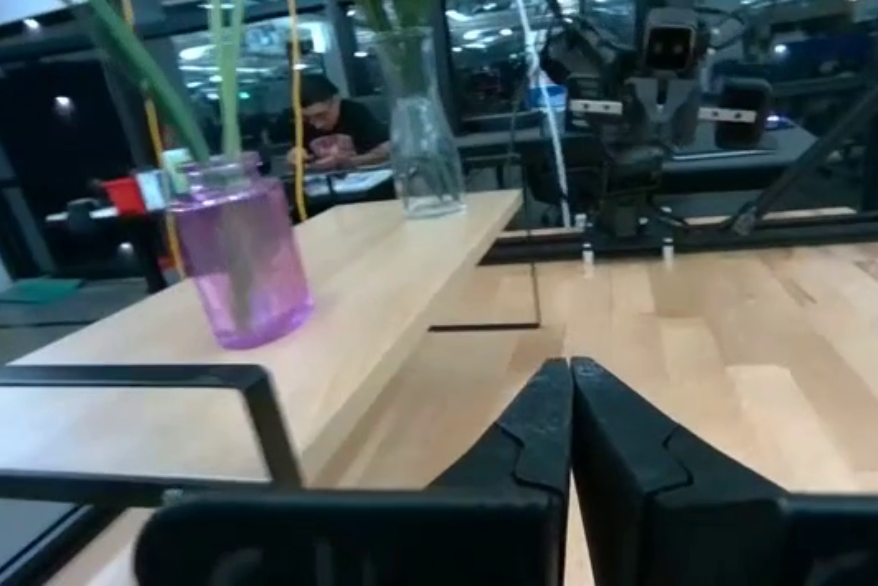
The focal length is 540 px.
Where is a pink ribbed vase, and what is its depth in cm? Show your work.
Location: (245, 271)
Endpoints: (215, 157), (265, 342)
Size in pixels = sqrt((265 - 215)^2 + (342 - 157)^2) = 192 px
Physical size ≈ 8.3 cm
Distance from the camera = focal length * physical size / size in pixels = 540 * 8.3 / 192 = 23.3 cm
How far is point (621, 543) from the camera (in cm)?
7.1
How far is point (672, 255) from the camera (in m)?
0.71
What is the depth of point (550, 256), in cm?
76.1
